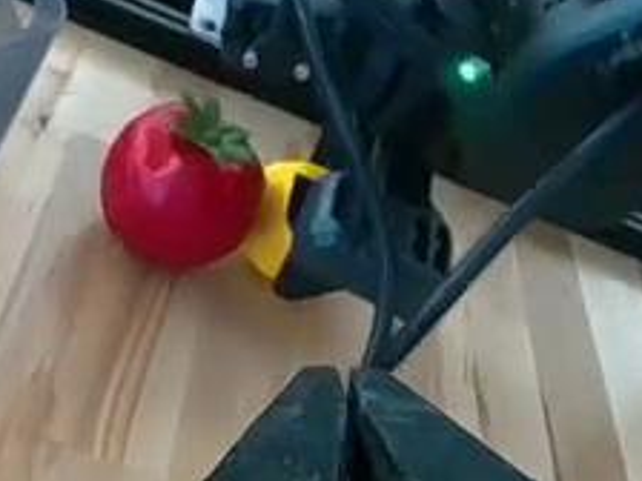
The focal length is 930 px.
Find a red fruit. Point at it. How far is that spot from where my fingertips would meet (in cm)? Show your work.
Where the fingertips would meet: at (352, 416), depth ≈ 11.0 cm
Red fruit: at (181, 170), depth ≈ 36.9 cm
Forward = object depth − fingertip depth = 36.9 − 11.0 = 25.9 cm
Right of the fingertips ≈ -4.4 cm
Down from the fingertips ≈ -5.2 cm
Straight-line distance = √(forward² + right² + down²) = √(25.9² + (-4.4)² + (-5.2)²) = 26.8 cm
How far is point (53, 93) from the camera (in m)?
0.454
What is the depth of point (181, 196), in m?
0.369
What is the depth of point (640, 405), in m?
0.479
